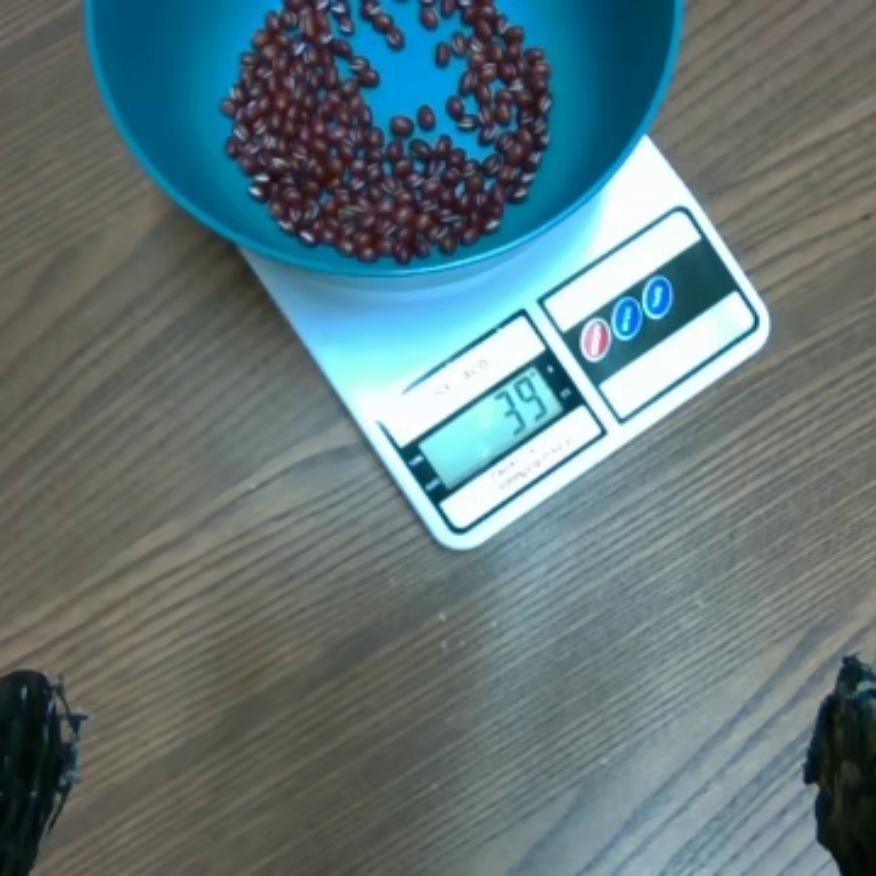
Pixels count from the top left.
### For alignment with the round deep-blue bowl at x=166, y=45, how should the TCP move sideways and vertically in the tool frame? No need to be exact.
left: 4 in; up: 3 in

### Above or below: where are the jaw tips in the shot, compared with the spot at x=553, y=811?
above

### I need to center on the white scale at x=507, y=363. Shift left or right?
right

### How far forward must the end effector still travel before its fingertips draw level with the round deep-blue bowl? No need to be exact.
8 in

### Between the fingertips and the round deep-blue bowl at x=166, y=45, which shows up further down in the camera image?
the fingertips

